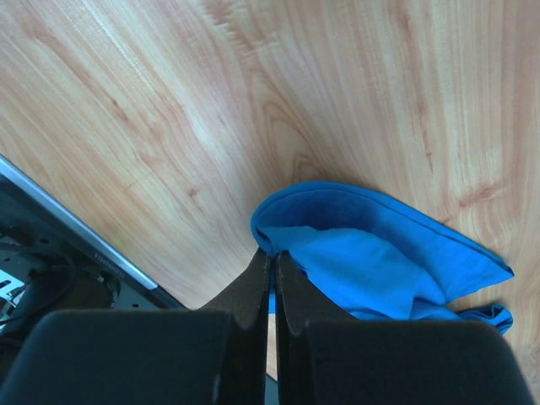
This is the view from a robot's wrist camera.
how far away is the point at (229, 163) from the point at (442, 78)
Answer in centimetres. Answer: The estimated distance from the point at (229, 163) to the point at (442, 78) is 14.2 cm.
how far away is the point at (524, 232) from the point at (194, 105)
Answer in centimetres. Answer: The estimated distance from the point at (524, 232) to the point at (194, 105) is 30.1 cm.
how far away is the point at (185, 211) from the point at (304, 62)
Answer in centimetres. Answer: The estimated distance from the point at (185, 211) to the point at (304, 62) is 13.6 cm.
